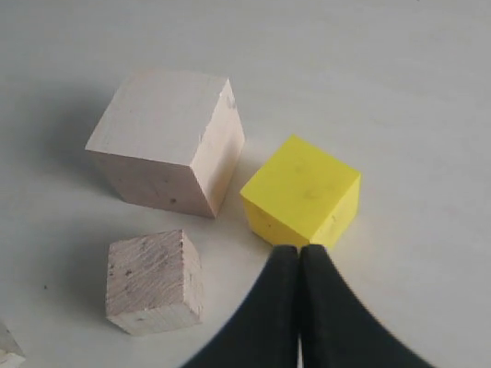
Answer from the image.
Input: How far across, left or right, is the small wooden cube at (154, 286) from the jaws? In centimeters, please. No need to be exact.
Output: Left: 9 centimeters
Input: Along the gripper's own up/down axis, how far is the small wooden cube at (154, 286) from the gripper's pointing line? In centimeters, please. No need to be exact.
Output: Down: 10 centimeters
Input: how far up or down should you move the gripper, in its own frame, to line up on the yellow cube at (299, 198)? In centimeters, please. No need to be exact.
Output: Down: 6 centimeters
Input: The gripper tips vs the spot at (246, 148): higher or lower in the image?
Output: Lower
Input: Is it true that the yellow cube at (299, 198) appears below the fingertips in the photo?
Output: No
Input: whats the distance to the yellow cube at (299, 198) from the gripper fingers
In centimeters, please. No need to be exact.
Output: Roughly 18 centimeters
